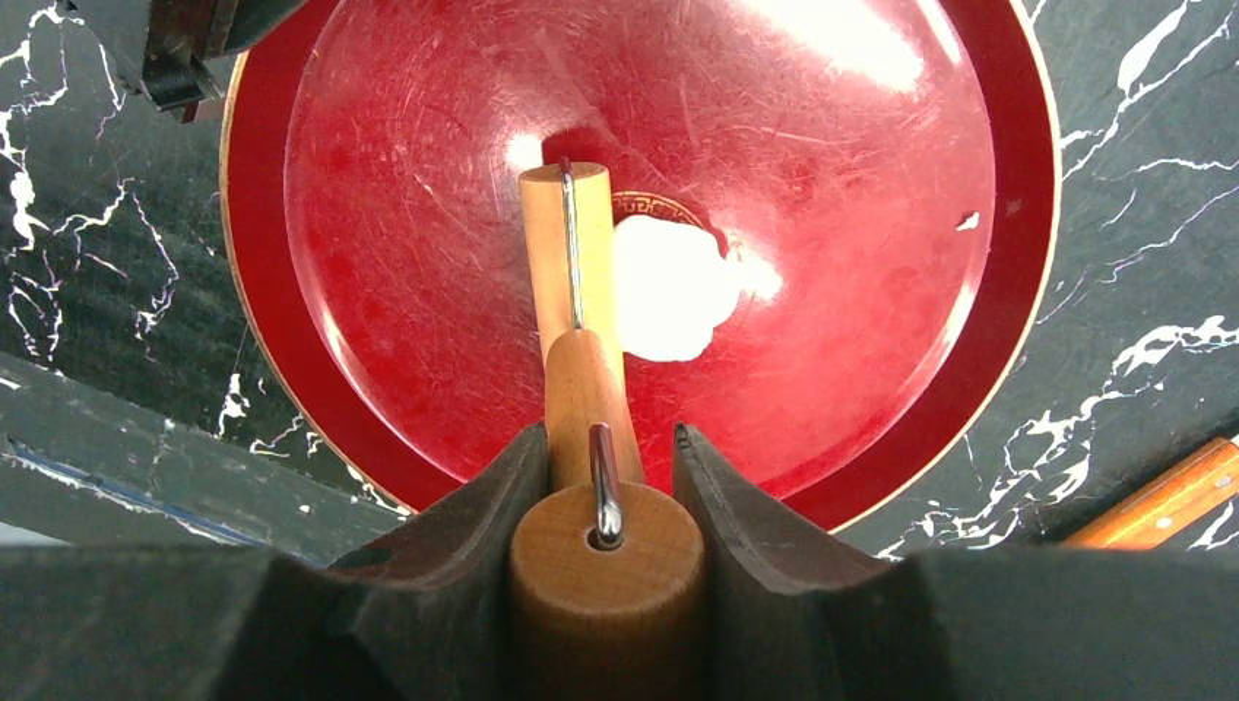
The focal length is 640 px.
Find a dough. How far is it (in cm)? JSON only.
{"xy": [674, 285], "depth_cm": 24.1}
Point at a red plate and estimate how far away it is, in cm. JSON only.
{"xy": [1023, 219], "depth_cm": 22.7}
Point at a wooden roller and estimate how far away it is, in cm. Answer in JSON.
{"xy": [553, 249], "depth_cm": 20.4}
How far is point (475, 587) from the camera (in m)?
0.074
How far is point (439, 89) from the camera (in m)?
0.225
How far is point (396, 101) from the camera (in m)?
0.228
